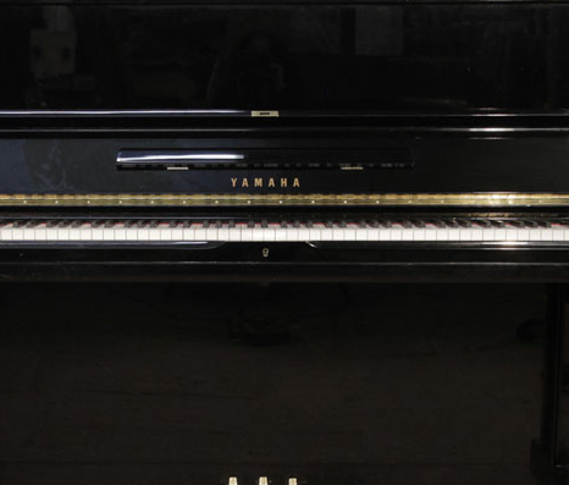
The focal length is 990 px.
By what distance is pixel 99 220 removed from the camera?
2457 mm

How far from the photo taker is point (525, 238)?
2.37 metres

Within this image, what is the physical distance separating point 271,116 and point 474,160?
0.53 m

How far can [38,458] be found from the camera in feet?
8.86

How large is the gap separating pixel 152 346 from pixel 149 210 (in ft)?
1.29

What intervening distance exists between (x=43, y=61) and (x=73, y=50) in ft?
0.28

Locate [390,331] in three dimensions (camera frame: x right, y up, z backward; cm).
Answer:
(28, -24, -264)

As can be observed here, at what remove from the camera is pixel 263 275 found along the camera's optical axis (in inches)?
92.5

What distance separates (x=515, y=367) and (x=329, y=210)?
2.19 feet

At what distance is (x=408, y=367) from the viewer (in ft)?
8.71

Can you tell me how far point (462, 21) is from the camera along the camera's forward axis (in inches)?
102

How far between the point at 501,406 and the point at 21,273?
51.2 inches

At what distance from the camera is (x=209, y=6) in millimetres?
2582

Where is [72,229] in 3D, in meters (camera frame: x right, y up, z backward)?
(-0.51, 0.03, -2.37)

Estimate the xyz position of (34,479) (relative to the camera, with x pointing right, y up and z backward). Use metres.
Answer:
(-0.69, -0.65, -2.71)

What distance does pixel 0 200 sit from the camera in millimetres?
2480

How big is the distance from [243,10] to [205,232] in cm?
63

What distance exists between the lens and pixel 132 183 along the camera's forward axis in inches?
98.5
